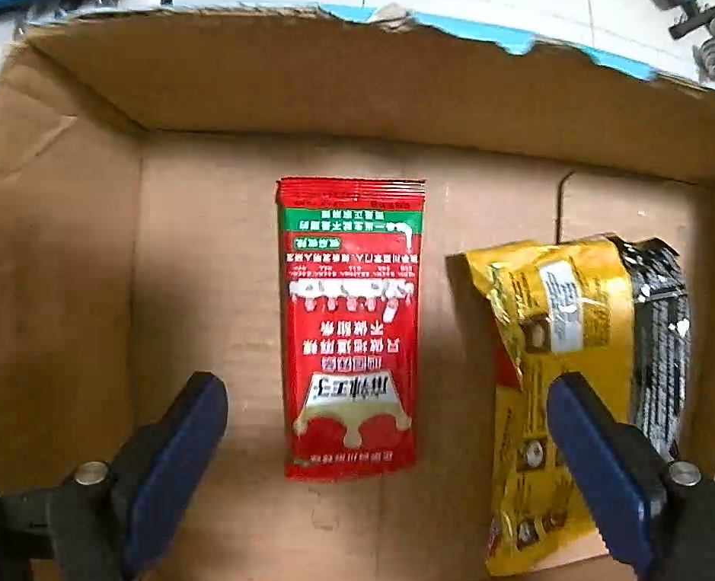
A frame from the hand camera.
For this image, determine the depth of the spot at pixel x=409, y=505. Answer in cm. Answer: 20.4cm
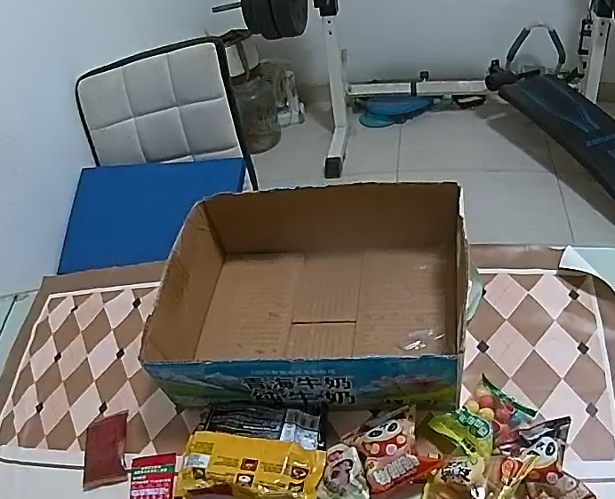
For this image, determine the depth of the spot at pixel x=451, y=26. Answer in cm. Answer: 190.2cm
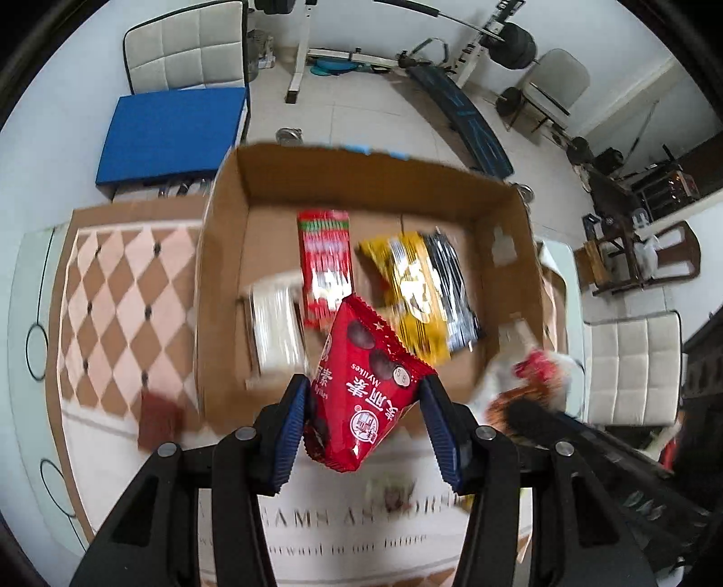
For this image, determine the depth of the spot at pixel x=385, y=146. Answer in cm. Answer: 117.6cm
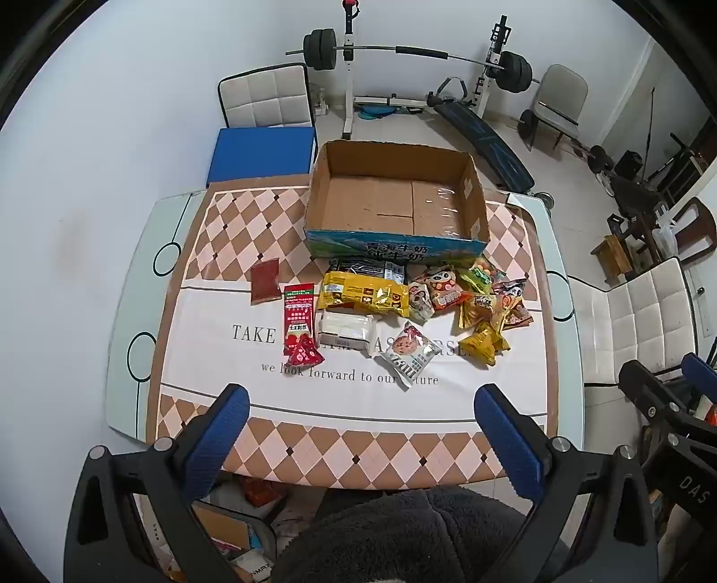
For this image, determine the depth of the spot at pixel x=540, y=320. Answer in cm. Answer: 47.2cm
